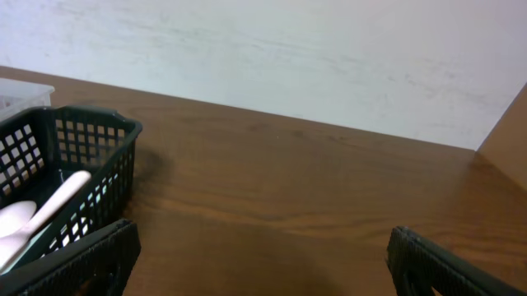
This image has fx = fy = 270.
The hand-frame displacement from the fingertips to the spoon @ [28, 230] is 22.1 centimetres to the left, 10.5 centimetres down and 12.1 centimetres forward.
